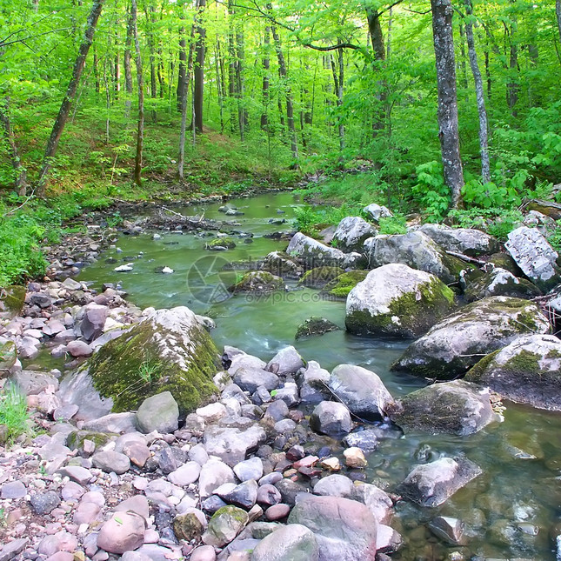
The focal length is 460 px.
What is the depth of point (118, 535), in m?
2.754
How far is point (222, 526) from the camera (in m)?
3.025
